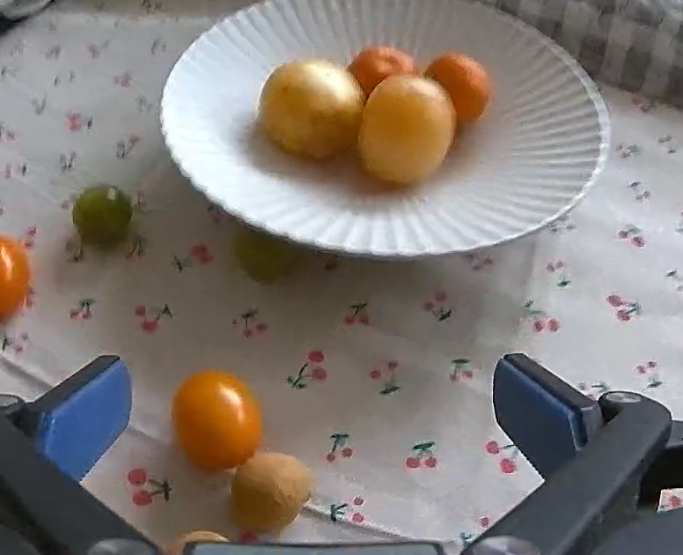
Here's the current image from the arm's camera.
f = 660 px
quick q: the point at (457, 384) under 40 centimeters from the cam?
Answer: yes
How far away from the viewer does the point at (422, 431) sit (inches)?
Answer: roughly 9.3 inches
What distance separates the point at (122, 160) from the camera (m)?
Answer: roughly 0.322 meters
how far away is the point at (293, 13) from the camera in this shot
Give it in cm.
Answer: roughly 35.1 centimeters
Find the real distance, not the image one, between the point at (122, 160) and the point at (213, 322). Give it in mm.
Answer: roughly 115 millimeters
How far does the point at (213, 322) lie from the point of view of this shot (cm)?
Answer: roughly 26.5 centimeters
